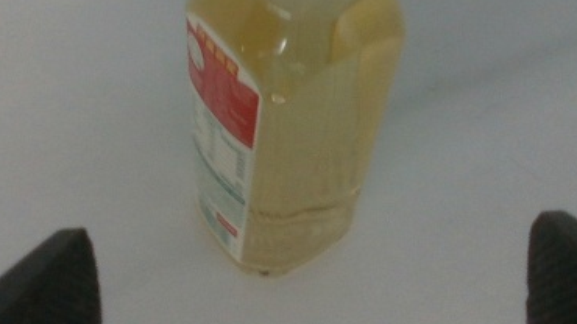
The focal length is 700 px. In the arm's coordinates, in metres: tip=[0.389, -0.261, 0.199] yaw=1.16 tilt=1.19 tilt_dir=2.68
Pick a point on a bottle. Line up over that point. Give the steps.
Bottle: at (297, 31)
Where the gripper would land: below the picture
Gap right in the picture ≈ 0.000 m
Gap up in the picture ≈ 0.096 m
Picture right, in the arm's axes = (cos(yaw), sin(yaw)) = (cos(1.16), sin(1.16)) = (0.399, 0.917)
Picture up, in the arm's axes = (-sin(yaw), cos(yaw)) = (-0.917, 0.399)
Move = gap right * picture right + gap up * picture up = 0.000 * (0.399, 0.917) + 0.096 * (-0.917, 0.399) = (-0.088, 0.038) m
New position = tip + move = (0.389, -0.261) + (-0.088, 0.038) = (0.301, -0.223) m
Distance to move = sqrt((-0.088)^2 + 0.038^2) = 0.096 m
Lined up already (within 0.02 m)? 0.096 >= 0.02, so no
